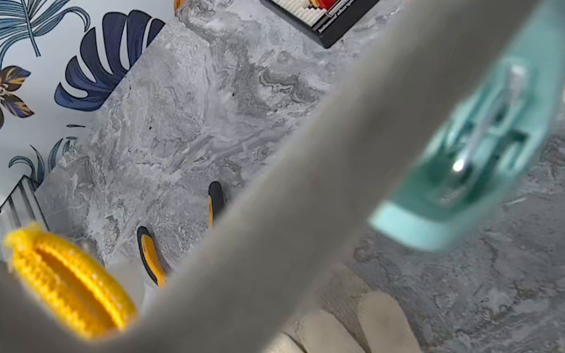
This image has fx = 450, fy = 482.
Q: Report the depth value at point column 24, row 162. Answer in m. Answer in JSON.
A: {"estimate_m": 0.671}
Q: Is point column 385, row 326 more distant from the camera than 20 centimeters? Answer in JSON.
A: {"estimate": true}
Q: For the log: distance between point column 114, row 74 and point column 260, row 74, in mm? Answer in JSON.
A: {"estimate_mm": 324}
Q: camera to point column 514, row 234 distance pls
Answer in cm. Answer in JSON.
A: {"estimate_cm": 34.6}
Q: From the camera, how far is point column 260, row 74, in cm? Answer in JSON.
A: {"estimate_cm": 53.0}
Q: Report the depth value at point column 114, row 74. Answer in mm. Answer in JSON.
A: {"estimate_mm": 721}
